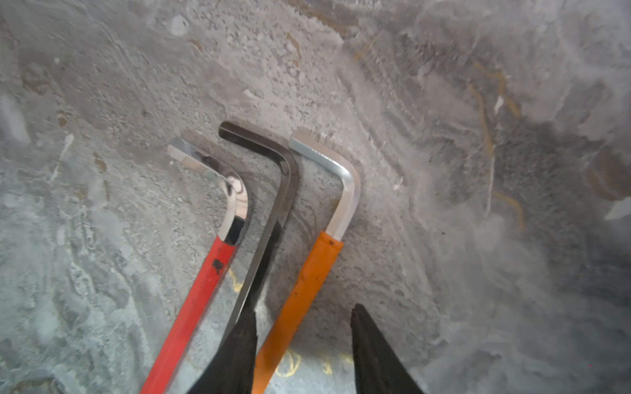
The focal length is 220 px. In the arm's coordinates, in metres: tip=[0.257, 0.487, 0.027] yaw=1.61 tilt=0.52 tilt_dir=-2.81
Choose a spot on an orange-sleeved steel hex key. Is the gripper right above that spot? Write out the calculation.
Orange-sleeved steel hex key: pixel (307, 273)
Where the gripper would land: (298, 315)
Offset right in the image: about 0.004 m
Offset up in the image: about 0.018 m
Image right, in the arm's axes = (cos(yaw), sin(yaw)) = (cos(1.61), sin(1.61)) = (-0.039, 0.999)
Image up, in the arm's axes = (-sin(yaw), cos(yaw)) = (-0.999, -0.039)
Move = offset right * image right + offset up * image up = 0.004 * (-0.039, 0.999) + 0.018 * (-0.999, -0.039) = (-0.018, 0.003) m
New position = tip + move = (0.257, 0.487) + (-0.018, 0.003) = (0.239, 0.490) m
Length of the move = sqrt((-0.018)^2 + 0.003^2) = 0.018 m
Lined up (within 0.02 m)? 0.018 < 0.02, so yes
